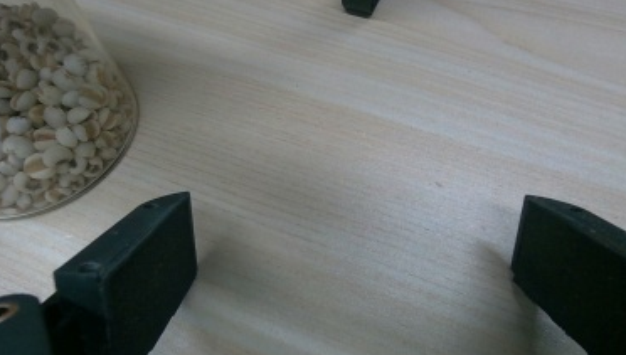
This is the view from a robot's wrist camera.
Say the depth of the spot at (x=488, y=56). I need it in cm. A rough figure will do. Roughly 14 centimeters.
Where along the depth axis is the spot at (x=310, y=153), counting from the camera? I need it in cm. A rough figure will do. Roughly 12 centimeters.
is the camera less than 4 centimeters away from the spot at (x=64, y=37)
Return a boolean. False
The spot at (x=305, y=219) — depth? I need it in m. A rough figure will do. Roughly 0.11 meters.
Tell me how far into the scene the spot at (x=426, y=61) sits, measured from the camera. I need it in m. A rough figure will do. Roughly 0.14 meters.
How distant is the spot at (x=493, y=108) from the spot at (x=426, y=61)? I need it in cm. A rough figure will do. Roughly 3 centimeters.
